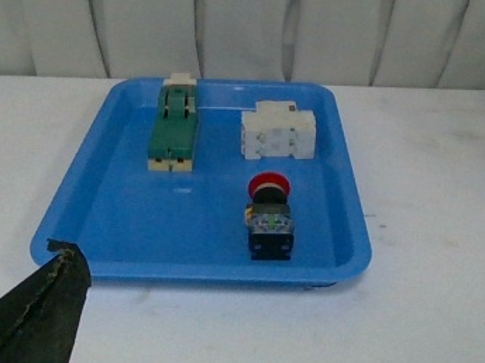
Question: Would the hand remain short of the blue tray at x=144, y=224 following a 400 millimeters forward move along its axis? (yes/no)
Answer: no

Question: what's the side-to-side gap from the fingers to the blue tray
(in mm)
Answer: left: 104

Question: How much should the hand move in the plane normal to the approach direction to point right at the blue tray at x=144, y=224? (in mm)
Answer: left: 104 / down: 241

